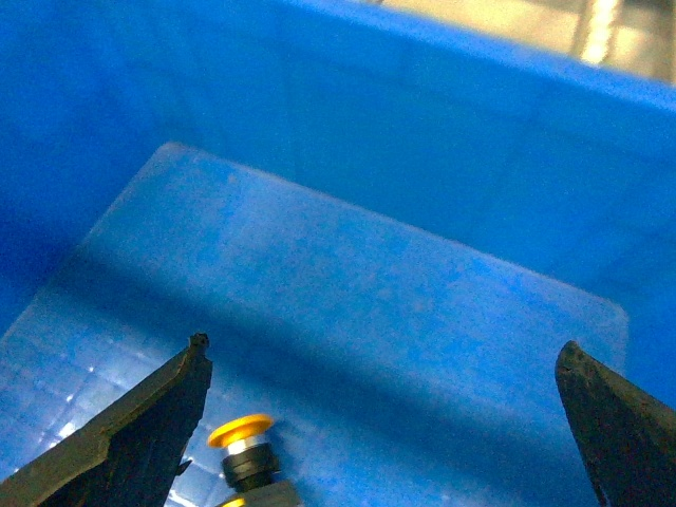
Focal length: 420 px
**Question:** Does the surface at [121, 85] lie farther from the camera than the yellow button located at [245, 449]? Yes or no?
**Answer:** yes

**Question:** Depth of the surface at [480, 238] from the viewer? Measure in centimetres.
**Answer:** 29.8 centimetres

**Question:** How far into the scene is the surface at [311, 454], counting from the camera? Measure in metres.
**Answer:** 0.253 metres

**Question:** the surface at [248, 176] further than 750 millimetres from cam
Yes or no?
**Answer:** no

